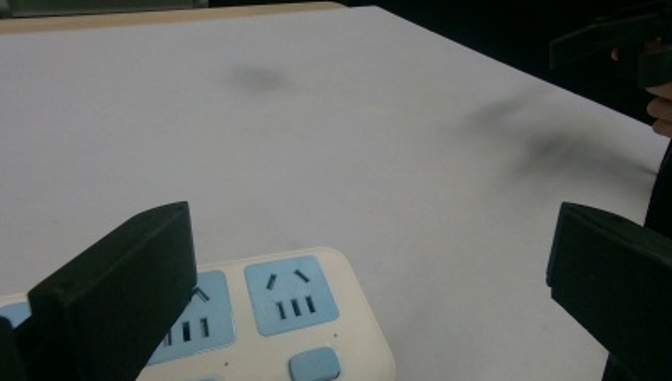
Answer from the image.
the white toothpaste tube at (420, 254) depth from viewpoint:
not visible
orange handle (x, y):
not in frame
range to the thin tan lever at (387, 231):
not found
